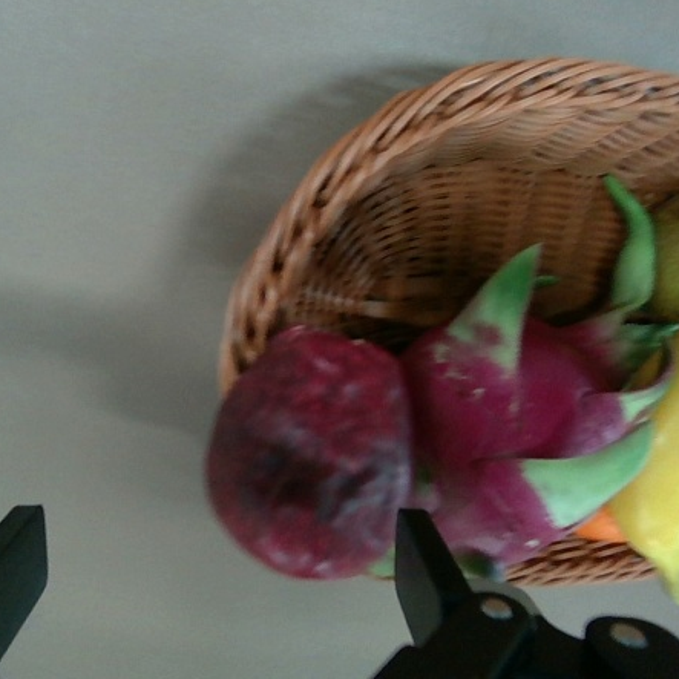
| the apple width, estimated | 6.6 cm |
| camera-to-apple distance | 17.7 cm |
